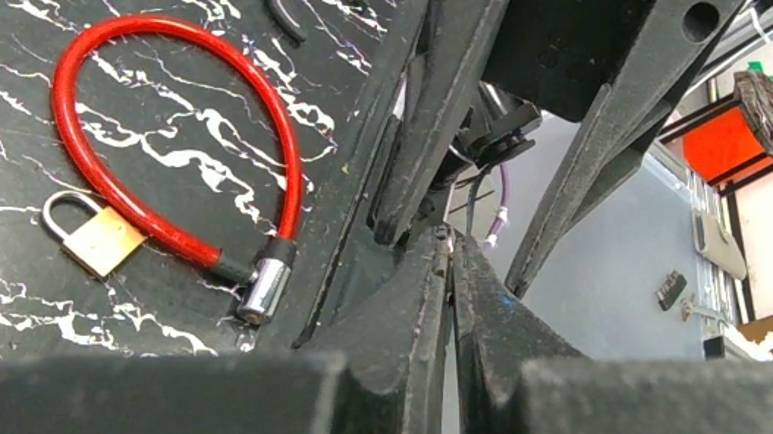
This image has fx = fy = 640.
Question: The brass padlock: how long? A rough figure will do.
Answer: About 0.06 metres.

Question: the brass padlock how wide
A rough figure will do.
Answer: About 0.03 metres.

Question: Camera-to-brass padlock range? A rough figure will do.
Answer: About 0.39 metres.

